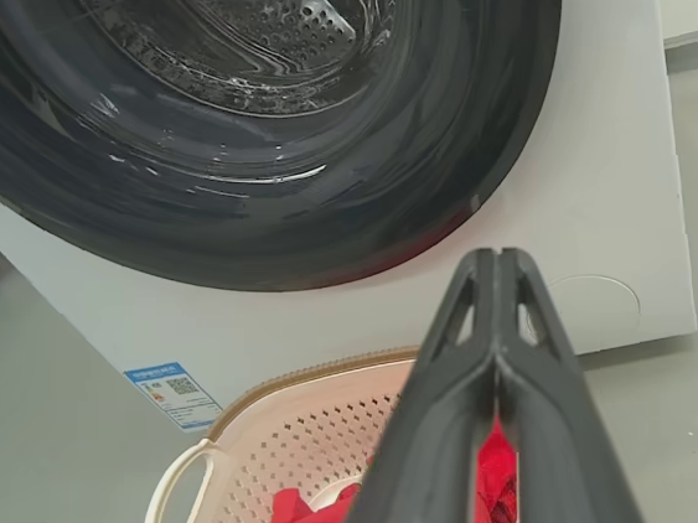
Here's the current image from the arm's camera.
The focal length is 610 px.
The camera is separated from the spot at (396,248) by 0.518 m.
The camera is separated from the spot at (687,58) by 1.027 m.
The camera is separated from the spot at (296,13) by 0.488 m.
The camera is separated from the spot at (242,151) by 0.533 m.
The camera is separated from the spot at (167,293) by 0.637 m.
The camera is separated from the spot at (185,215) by 0.549 m.
